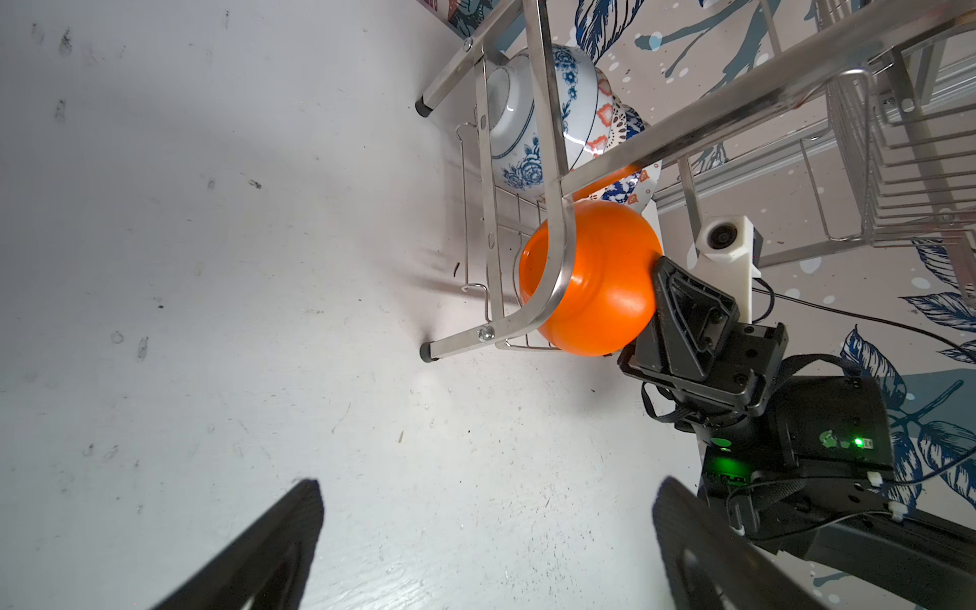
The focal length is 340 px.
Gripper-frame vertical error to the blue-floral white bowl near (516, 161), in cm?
For the arm to point straight at the blue-floral white bowl near (516, 161), its up/down shift in the gripper's own frame is 5.6 cm up.
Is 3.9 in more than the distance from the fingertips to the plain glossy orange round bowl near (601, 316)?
No.
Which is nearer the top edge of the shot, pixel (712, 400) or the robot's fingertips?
Pixel (712, 400) is closer to the top edge than the robot's fingertips.
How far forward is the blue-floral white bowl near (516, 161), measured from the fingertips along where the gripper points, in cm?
I'd say 22.4 cm.
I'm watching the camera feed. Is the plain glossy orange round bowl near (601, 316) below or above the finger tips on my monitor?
In the shot, the plain glossy orange round bowl near (601, 316) is above the finger tips.
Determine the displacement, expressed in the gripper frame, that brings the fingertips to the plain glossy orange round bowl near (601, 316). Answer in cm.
It's 7.6 cm right, 2.1 cm down and 12.9 cm forward.
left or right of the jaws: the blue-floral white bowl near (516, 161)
Right, that's it.
